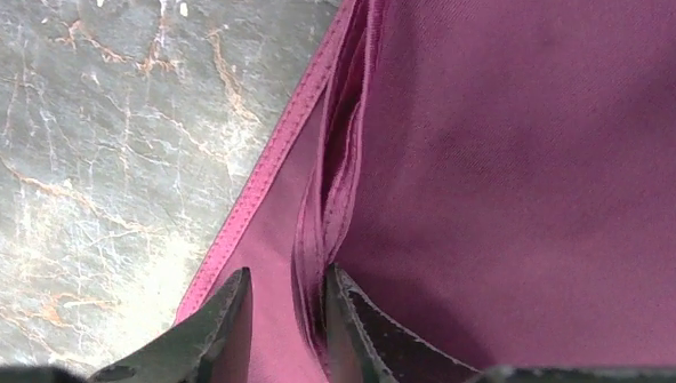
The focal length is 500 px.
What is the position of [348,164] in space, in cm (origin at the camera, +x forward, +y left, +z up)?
(14.9, -0.3, 0.8)

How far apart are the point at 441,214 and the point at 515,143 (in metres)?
0.029

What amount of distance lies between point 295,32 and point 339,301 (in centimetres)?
8.0

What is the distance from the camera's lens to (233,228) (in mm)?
176

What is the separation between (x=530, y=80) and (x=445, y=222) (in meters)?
0.046

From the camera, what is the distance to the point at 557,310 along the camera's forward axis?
15.7 cm

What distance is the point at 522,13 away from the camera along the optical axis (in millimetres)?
129

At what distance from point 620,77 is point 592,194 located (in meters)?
0.031

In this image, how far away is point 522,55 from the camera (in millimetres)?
133

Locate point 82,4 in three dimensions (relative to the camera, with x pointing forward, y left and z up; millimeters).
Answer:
(160, 85, 62)

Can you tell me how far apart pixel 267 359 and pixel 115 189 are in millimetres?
91

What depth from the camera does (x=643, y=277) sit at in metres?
0.146

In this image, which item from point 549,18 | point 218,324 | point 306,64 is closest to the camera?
point 218,324

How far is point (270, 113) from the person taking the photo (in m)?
0.159

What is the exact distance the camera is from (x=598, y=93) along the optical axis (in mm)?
132

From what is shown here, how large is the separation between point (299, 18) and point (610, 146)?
0.298 feet

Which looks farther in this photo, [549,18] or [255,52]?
[255,52]

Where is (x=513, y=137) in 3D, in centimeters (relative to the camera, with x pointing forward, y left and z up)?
(14.1, -4.7, 1.4)

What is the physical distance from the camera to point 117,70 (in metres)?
0.166

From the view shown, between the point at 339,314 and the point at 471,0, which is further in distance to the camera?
the point at 471,0

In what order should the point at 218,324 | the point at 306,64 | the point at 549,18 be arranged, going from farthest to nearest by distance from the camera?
the point at 306,64, the point at 549,18, the point at 218,324

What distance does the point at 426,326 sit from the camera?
0.554 feet

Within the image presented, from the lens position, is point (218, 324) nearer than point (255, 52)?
Yes
